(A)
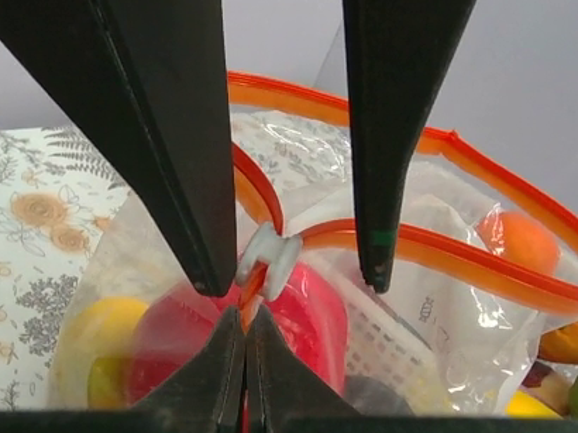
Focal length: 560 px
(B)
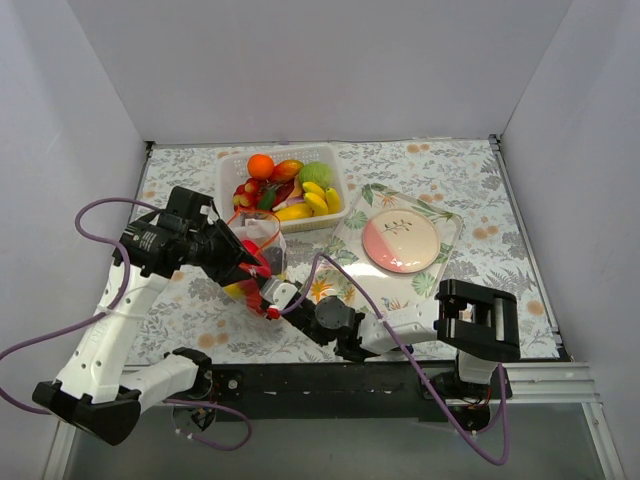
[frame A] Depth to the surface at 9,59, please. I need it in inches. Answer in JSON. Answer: {"value_in": 20.6}
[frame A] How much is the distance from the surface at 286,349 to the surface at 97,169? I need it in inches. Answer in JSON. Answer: {"value_in": 18.1}
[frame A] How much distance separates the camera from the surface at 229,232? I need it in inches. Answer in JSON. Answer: {"value_in": 4.9}
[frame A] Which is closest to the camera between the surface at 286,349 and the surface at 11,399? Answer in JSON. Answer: {"value": "surface at 286,349"}
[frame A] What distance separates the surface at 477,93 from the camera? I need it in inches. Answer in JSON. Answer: {"value_in": 28.1}
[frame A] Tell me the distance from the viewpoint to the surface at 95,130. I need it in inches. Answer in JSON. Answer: {"value_in": 3.8}
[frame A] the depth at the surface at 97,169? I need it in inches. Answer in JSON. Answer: {"value_in": 20.6}
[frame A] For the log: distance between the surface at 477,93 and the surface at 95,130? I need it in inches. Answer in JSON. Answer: {"value_in": 27.0}
